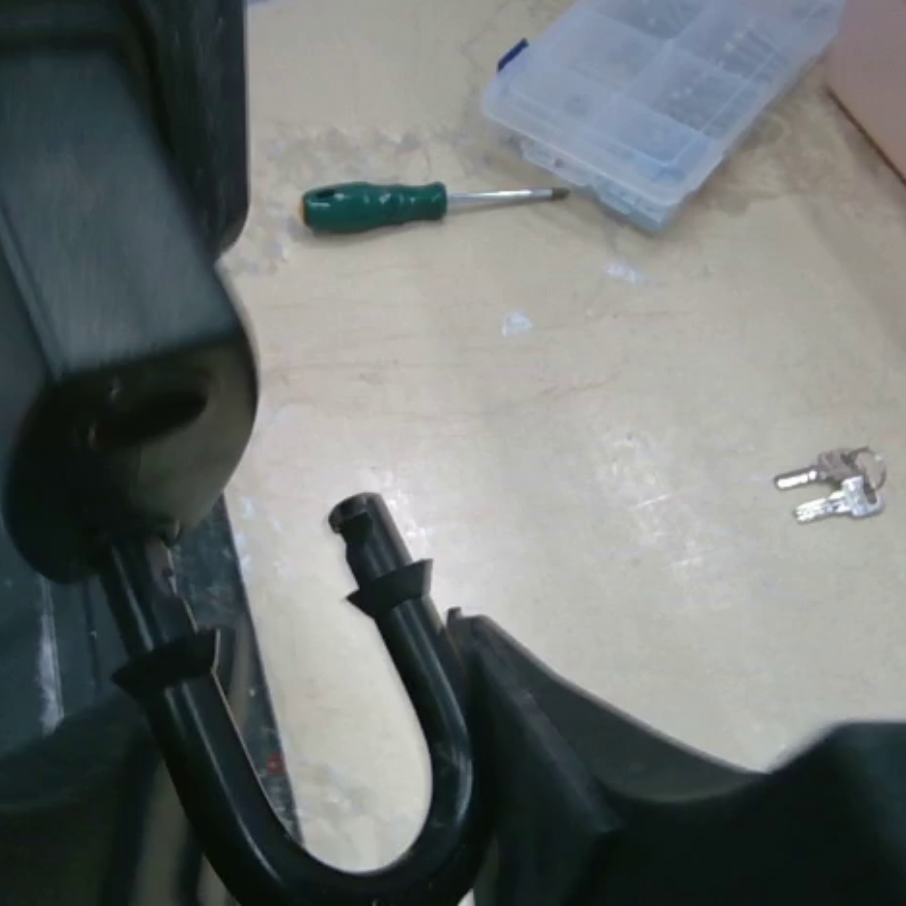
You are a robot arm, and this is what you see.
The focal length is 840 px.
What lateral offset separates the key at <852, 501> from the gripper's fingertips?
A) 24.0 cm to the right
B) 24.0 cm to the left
A) 24.0 cm to the right

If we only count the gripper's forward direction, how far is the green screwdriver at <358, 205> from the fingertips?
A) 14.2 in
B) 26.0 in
A) 14.2 in

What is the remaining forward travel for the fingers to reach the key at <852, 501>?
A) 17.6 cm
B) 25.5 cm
A) 17.6 cm

